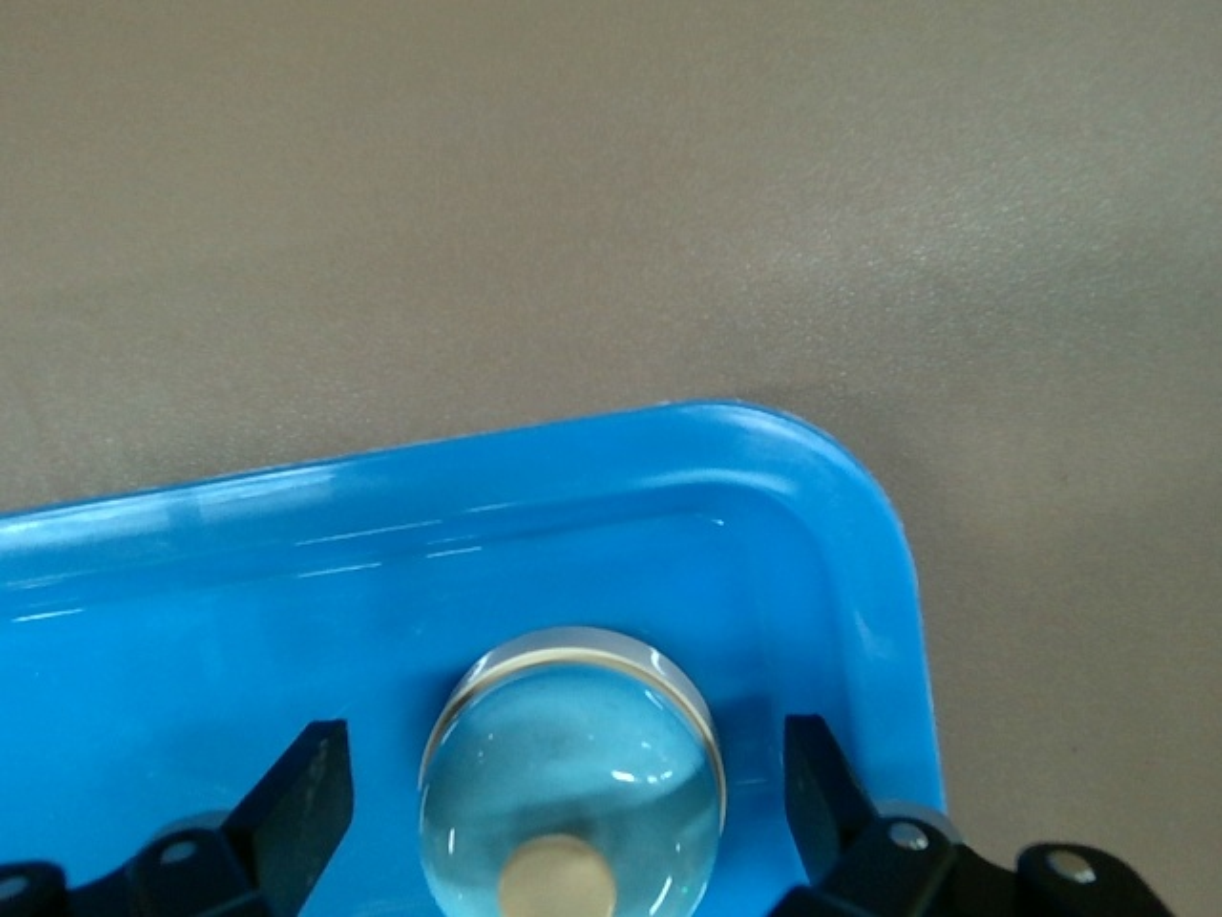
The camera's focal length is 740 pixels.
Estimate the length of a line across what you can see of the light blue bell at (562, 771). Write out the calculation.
Real size: about 5.8 cm
Endpoints: (421, 771), (722, 771)
Size in pixels = 722 - 421 = 301 px
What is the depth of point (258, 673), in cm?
16.4
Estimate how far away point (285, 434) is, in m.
0.161
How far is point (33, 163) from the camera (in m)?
0.158
